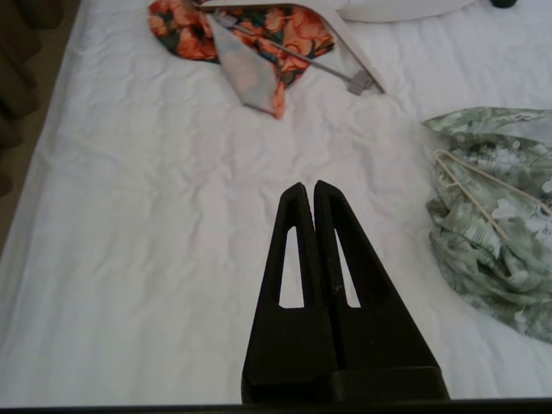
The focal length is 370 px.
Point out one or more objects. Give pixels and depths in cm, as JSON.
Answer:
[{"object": "shirt", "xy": [507, 265], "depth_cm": 53.6}]

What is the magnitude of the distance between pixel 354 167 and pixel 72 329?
51.9 cm

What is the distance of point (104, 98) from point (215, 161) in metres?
0.265

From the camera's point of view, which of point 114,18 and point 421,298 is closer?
point 421,298

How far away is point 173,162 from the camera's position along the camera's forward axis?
0.664 meters

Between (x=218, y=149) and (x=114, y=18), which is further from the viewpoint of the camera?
(x=114, y=18)

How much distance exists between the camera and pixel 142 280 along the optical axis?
55.8 centimetres

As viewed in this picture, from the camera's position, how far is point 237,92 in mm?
740

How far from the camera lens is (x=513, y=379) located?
0.510m

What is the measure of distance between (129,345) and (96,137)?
0.383 meters

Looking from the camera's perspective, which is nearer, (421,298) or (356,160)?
(421,298)

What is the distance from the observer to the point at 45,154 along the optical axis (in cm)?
66.0

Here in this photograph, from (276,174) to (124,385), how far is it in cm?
39.9

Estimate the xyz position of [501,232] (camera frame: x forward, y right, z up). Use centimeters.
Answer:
(58.0, 35.3, -4.0)

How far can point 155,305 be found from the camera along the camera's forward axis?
54.1cm

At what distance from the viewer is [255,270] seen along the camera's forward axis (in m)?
0.575

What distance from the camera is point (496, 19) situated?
0.887 m

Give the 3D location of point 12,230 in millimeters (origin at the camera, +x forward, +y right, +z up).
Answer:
(593, -426, -38)
